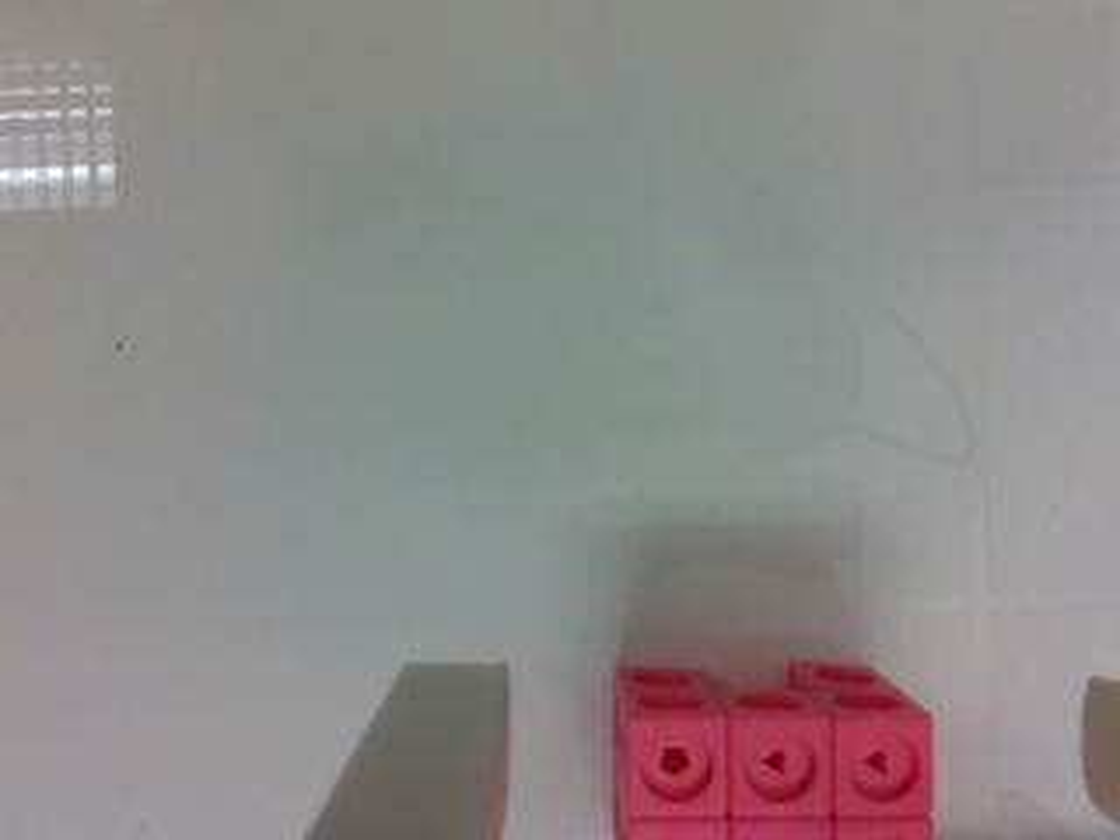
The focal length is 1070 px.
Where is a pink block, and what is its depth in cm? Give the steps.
Pixel: (778, 761)
Edge pixels: (729, 754), (827, 754)
Size in pixels = 827 - 729 = 98 px
True size ~ 1.9 cm
Depth = focal length * true size / size in pixels = 1070 * 1.9 / 98 = 20.7 cm
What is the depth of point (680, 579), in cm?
24.2
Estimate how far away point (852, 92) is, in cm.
24.2
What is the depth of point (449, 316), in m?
0.241
